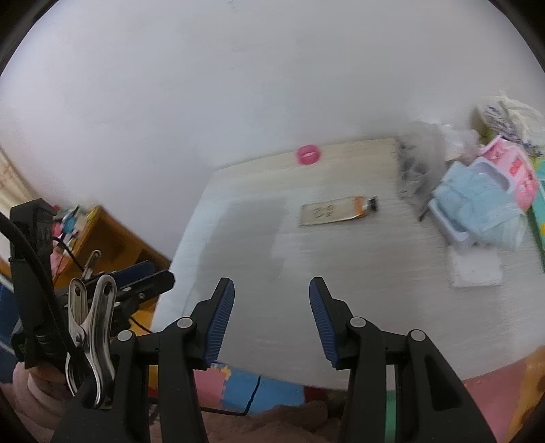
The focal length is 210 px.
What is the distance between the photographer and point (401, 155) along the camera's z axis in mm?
252

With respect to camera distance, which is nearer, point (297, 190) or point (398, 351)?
point (398, 351)

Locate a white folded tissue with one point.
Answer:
[475, 269]

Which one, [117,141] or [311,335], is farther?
[117,141]

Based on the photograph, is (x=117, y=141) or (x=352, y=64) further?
(x=117, y=141)

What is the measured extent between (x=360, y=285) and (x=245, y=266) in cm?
15.6

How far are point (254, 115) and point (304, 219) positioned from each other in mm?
214

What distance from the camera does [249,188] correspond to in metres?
0.373

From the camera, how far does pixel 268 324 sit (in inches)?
9.23

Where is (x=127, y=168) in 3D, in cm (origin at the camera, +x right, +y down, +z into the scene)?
(-45.0, -18.9, 53.5)

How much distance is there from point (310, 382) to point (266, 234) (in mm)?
206

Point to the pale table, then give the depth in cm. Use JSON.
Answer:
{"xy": [341, 290], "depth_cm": 22.3}

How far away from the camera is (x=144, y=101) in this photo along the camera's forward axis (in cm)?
33.6

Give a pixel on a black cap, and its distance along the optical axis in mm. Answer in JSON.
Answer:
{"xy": [373, 204], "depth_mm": 246}

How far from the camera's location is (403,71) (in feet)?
0.696

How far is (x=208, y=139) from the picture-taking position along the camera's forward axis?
0.405 meters

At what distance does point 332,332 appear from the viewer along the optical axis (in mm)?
74

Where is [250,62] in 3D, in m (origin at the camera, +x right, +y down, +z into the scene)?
(-0.030, -0.266, 0.259)

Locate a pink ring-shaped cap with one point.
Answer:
(308,155)

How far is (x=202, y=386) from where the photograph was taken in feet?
2.759

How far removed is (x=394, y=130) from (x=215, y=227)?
1.226 ft
